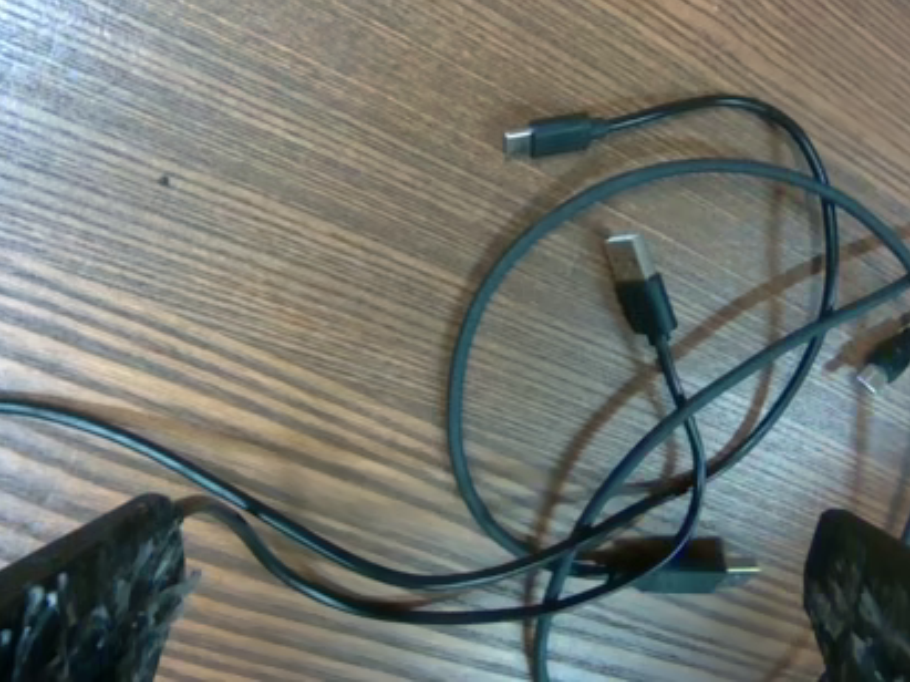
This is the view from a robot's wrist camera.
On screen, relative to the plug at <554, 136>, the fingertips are lower.
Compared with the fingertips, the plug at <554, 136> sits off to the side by 0.5 inches right.
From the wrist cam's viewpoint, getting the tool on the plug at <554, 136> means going up.
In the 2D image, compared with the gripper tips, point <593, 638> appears lower.
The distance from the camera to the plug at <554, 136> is 7.4 inches.
